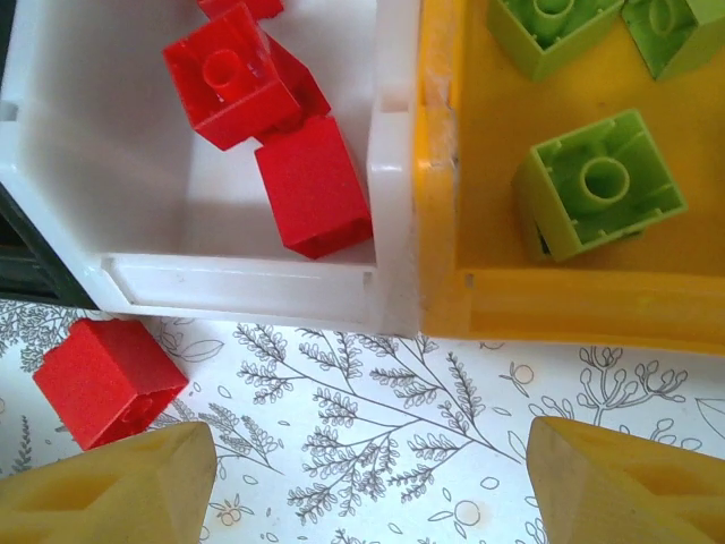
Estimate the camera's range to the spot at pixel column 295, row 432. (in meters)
0.178 m.
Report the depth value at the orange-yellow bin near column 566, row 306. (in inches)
4.9 in.
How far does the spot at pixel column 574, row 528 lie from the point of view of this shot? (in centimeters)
7.5 cm.
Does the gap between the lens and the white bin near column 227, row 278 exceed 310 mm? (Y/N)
N.
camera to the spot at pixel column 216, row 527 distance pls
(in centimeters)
18.0 cm.
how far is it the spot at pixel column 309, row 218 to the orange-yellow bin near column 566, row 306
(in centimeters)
8.5 cm.
